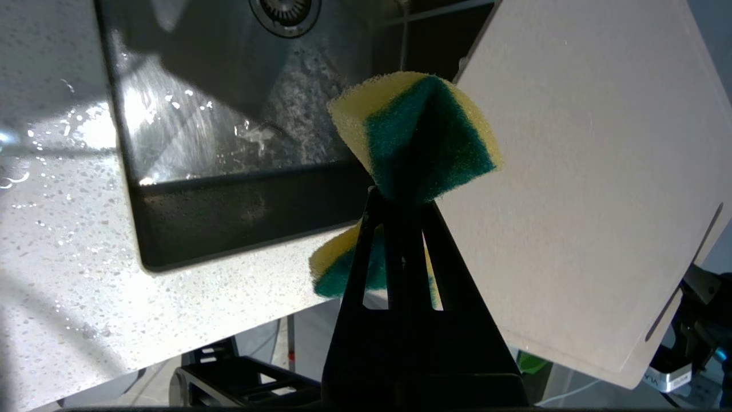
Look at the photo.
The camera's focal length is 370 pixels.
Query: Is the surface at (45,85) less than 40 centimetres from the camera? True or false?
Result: true
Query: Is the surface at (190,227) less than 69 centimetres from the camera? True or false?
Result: true
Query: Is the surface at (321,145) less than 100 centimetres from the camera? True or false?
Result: true
